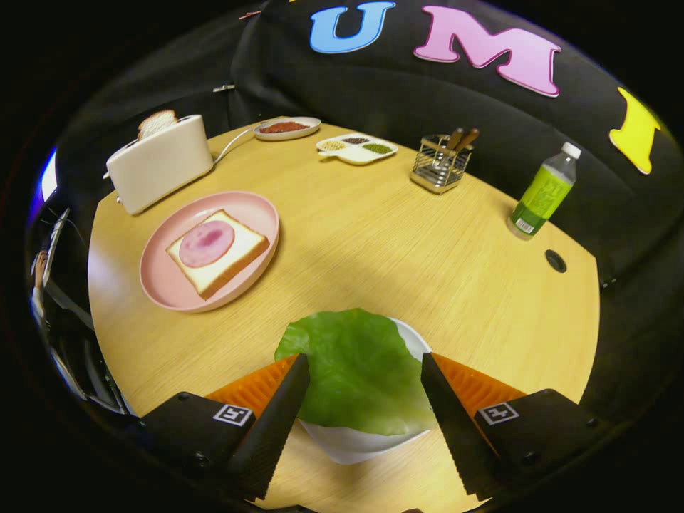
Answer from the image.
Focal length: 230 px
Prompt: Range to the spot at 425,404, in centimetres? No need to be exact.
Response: 14 centimetres

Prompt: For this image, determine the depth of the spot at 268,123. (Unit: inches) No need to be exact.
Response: 24 inches

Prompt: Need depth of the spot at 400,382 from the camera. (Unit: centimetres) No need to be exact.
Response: 15 centimetres

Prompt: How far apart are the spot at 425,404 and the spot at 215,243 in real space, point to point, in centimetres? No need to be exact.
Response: 28 centimetres

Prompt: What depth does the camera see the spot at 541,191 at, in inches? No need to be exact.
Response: 10 inches

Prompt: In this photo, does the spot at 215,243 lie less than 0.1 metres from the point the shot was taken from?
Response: No

